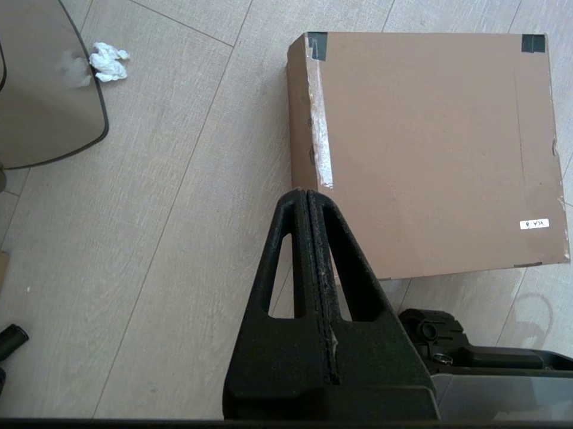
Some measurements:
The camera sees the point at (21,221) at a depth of 63 centimeters.
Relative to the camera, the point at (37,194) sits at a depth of 63 centimeters.
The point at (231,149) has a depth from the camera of 66 centimeters.
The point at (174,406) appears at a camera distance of 64 centimeters.
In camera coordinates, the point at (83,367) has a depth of 62 centimeters.
